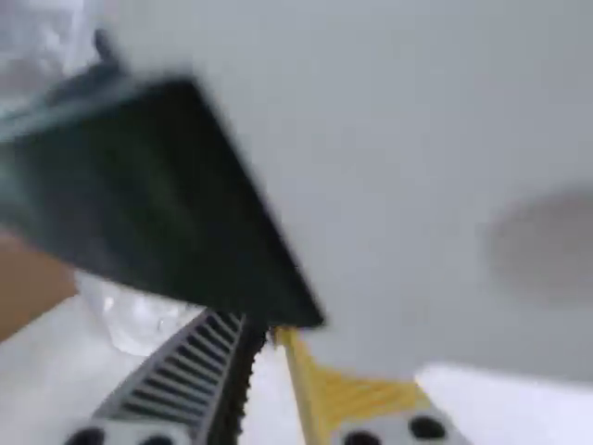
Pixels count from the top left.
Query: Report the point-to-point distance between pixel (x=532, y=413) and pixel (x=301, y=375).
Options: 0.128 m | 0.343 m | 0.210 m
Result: 0.128 m
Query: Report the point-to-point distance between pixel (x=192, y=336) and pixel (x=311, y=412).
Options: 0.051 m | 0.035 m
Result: 0.035 m
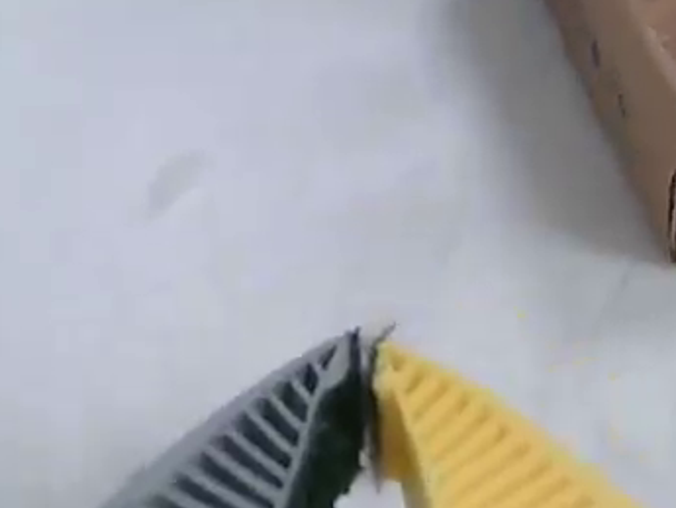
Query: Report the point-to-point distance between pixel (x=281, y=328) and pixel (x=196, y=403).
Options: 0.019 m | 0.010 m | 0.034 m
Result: 0.034 m
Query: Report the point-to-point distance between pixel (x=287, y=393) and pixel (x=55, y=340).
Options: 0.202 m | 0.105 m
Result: 0.202 m
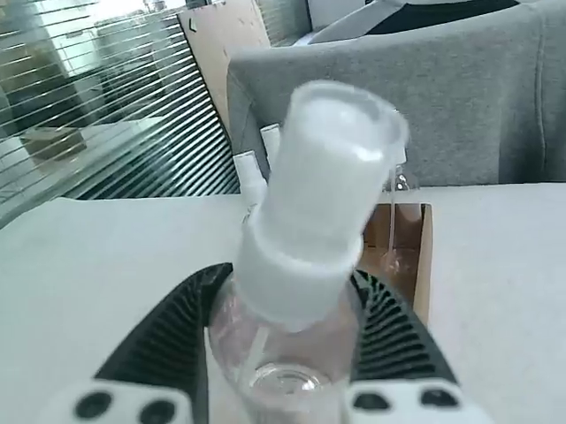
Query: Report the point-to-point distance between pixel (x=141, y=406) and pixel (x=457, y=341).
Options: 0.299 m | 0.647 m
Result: 0.299 m
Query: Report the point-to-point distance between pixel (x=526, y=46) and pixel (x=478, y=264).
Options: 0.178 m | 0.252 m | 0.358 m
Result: 0.252 m
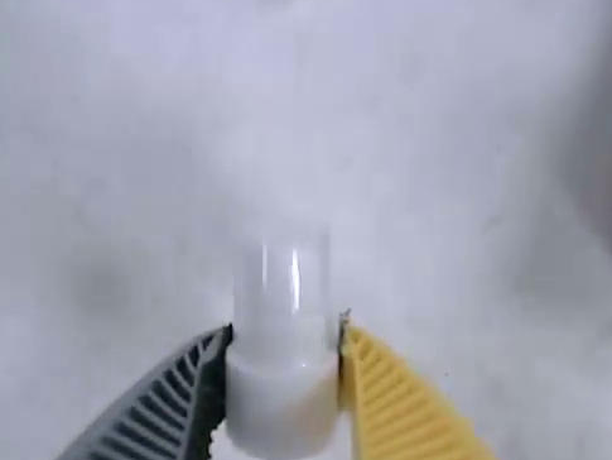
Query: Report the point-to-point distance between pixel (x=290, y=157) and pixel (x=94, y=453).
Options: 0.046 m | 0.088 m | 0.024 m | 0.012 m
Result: 0.088 m
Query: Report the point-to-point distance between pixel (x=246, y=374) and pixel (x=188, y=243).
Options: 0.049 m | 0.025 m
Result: 0.049 m
